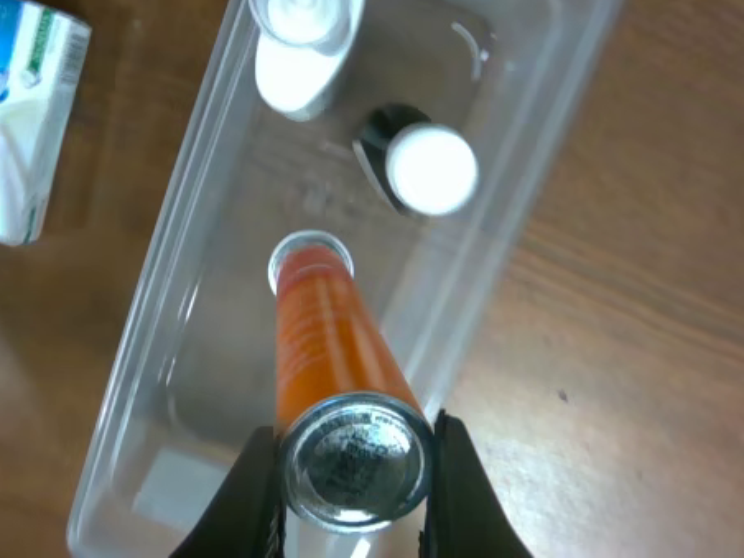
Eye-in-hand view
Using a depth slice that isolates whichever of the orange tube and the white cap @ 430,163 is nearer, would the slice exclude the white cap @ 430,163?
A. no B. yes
B.
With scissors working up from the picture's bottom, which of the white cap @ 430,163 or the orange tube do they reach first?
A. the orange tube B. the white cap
A.
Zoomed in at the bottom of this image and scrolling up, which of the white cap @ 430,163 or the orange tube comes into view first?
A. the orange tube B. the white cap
A.
